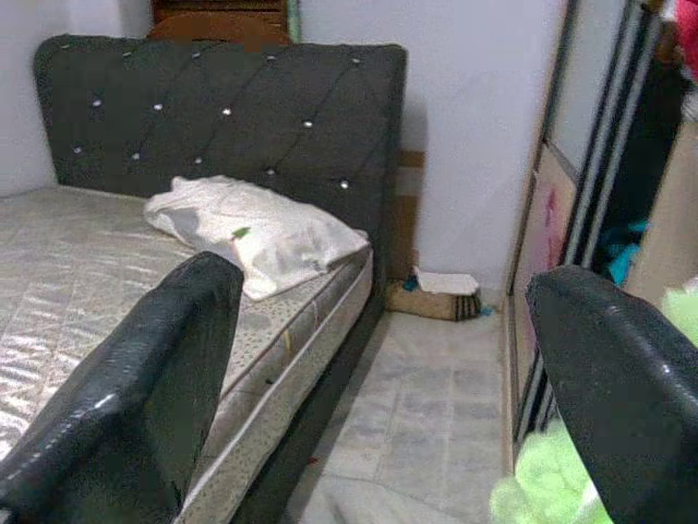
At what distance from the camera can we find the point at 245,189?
1.231 metres

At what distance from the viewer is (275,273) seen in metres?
1.040

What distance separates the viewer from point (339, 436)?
114.4 cm

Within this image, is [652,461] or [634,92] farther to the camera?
[634,92]

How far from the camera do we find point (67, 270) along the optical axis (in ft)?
3.538

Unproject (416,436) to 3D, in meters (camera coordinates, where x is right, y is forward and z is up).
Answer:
(0.173, 1.160, -0.463)

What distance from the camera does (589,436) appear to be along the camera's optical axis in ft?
0.268

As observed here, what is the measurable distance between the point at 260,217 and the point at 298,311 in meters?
0.297

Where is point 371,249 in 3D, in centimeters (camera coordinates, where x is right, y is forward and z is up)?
(6.7, 137.7, 2.8)

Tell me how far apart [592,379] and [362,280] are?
3.884ft

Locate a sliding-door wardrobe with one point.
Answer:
(567, 217)

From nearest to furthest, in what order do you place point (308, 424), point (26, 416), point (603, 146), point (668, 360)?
point (668, 360)
point (26, 416)
point (603, 146)
point (308, 424)

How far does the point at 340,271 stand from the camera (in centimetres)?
113.6

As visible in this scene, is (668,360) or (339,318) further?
(339,318)

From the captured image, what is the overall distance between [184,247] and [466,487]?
0.951 metres

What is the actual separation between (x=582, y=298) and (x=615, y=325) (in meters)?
0.010

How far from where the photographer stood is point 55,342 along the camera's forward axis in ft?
2.622

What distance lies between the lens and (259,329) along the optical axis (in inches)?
34.25
